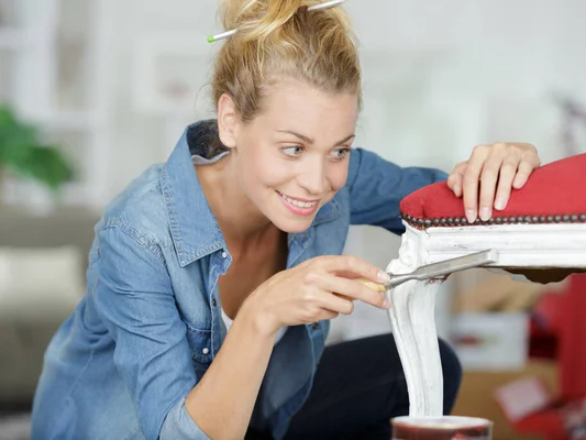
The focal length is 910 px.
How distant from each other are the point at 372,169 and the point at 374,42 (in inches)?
117

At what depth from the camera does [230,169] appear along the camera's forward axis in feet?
5.13

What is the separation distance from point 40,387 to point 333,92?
2.73 ft

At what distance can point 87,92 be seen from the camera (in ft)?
14.2

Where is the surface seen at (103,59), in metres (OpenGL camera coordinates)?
(-0.90, 0.76, -4.36)

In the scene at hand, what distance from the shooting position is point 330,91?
4.39 feet

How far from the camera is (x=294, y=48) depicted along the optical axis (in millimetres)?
1374

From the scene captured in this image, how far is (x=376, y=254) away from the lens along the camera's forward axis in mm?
4002

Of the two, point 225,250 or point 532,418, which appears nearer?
point 225,250

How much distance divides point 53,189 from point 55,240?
11.1 inches

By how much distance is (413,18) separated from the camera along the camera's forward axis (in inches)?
185

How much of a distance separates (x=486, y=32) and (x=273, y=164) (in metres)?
3.65

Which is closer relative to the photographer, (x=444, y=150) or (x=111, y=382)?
(x=111, y=382)

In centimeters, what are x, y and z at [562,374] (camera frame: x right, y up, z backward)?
(97, -55, -327)

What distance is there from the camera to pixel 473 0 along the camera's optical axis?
4722mm

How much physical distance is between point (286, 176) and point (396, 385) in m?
0.67

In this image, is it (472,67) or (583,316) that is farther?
(472,67)

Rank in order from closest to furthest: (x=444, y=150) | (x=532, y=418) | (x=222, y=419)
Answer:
(x=222, y=419) → (x=532, y=418) → (x=444, y=150)

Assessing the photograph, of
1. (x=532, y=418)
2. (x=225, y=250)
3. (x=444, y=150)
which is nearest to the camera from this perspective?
(x=225, y=250)

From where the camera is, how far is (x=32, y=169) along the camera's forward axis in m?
3.69

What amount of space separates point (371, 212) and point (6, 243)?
7.17 ft

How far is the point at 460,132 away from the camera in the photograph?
4.66m

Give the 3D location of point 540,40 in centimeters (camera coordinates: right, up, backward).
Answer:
(130, 94, -477)
